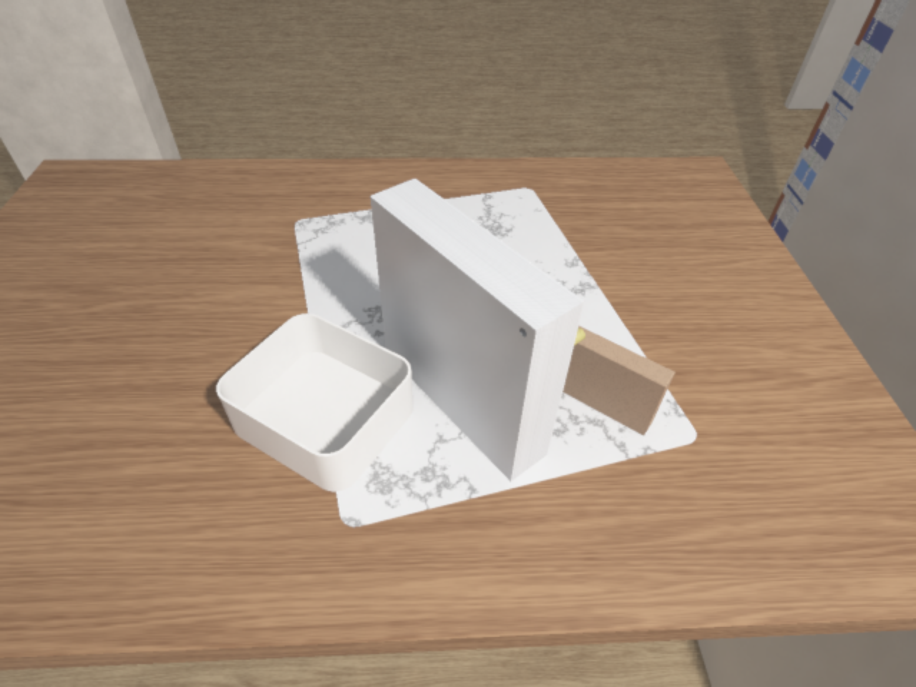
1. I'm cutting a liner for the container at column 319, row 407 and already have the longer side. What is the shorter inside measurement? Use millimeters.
approximately 103 mm
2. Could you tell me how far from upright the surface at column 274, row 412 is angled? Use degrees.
approximately 90 deg
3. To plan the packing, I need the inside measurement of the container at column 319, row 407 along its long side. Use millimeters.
approximately 118 mm
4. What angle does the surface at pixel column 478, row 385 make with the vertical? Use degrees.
approximately 0 deg
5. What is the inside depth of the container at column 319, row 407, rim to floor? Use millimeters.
approximately 46 mm
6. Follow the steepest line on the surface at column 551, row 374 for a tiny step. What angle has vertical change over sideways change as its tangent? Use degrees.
approximately 90 deg
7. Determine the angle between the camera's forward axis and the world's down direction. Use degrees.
approximately 43 deg
